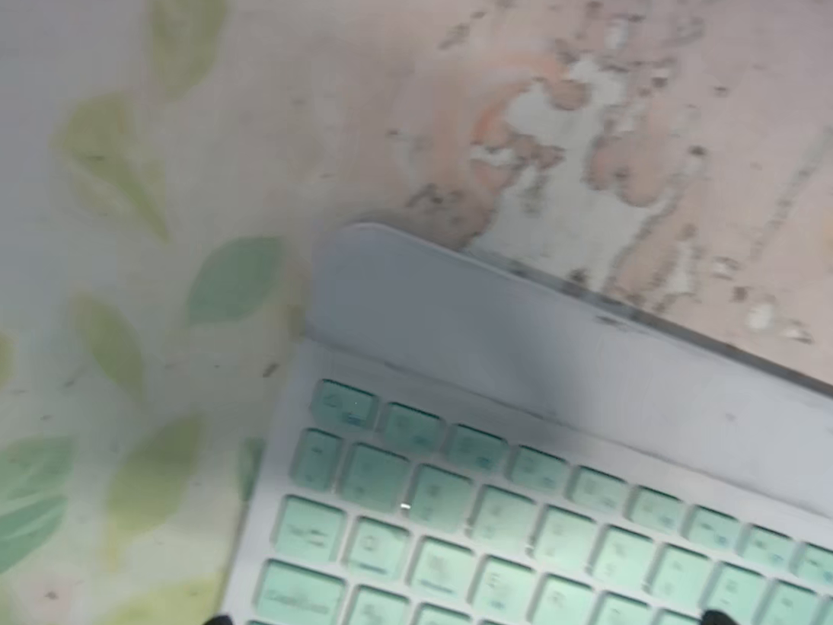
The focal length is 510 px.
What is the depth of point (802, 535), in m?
0.14
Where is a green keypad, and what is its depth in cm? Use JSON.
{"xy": [444, 490], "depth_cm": 13.3}
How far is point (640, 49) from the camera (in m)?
0.12
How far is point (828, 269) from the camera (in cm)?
13.0
